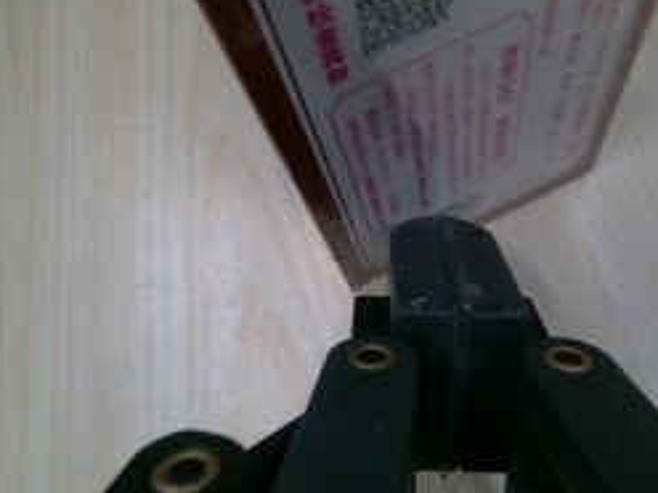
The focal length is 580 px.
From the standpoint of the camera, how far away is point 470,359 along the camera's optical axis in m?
0.073

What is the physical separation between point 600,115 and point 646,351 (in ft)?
0.151

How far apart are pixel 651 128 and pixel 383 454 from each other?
0.106 m

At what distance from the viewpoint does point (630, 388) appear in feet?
0.201

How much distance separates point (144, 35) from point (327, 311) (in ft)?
0.316

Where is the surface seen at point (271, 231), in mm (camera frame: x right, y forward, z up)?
(-12, 131, 3)

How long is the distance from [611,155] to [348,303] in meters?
0.067

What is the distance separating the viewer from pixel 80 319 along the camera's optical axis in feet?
0.433

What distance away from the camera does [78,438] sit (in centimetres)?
12.2

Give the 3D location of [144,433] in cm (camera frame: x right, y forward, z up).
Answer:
(-3.6, 12.0, -3.7)

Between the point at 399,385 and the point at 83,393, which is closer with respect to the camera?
the point at 399,385

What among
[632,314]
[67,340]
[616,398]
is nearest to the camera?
[616,398]

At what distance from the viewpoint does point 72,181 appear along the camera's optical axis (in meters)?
0.146

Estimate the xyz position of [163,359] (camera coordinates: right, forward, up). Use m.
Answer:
(-0.034, 0.125, -0.023)

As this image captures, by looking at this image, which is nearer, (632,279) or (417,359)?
(417,359)

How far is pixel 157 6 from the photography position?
0.164 meters

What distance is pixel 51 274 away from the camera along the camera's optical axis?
13.8 cm

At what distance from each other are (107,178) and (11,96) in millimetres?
43

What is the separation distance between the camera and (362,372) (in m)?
0.067

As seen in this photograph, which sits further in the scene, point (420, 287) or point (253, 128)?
point (253, 128)

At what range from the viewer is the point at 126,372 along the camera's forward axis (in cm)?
12.5

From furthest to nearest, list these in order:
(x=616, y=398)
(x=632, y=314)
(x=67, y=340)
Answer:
(x=67, y=340) > (x=632, y=314) > (x=616, y=398)
